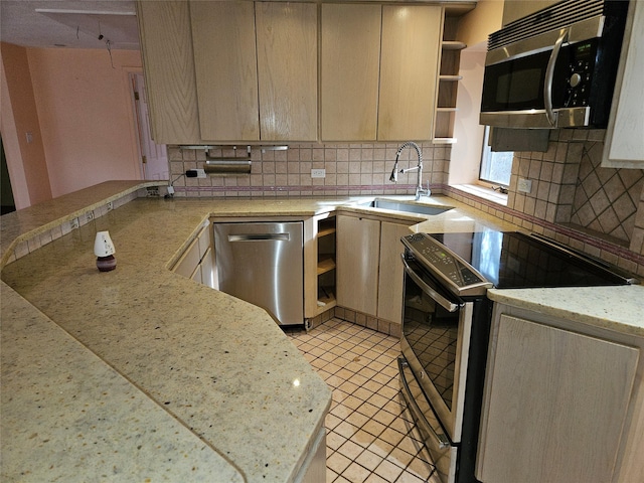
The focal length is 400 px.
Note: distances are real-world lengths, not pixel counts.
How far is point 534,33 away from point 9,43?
5.66 metres

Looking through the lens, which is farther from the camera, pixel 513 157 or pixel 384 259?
pixel 384 259

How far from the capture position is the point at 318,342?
279 cm

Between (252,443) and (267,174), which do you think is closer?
(252,443)

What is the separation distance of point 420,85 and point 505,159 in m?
0.79

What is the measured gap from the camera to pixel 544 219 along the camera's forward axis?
6.70 feet

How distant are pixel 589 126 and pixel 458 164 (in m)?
1.77

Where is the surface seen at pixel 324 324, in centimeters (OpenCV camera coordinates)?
(2, 64, 306)

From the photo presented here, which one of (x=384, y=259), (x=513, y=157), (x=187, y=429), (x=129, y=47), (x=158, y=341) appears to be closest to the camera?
(x=187, y=429)

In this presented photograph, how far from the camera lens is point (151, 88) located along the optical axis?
2662 millimetres

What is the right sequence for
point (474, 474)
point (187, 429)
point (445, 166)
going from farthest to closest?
point (445, 166) → point (474, 474) → point (187, 429)

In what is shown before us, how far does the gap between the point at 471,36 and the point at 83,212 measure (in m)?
2.65

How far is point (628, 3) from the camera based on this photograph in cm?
126

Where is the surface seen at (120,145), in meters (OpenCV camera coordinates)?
(-2.74, -1.30, 5.41)

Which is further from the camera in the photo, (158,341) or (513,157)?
(513,157)

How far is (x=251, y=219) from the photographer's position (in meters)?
2.69

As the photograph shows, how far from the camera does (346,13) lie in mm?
2627

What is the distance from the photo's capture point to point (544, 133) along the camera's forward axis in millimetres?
1997

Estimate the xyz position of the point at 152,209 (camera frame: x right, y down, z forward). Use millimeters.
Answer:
(-1145, -214, 2693)

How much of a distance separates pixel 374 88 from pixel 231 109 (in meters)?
1.00

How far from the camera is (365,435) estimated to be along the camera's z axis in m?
1.92

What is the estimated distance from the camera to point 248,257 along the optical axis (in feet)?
8.96

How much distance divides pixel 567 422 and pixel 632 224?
0.90 metres
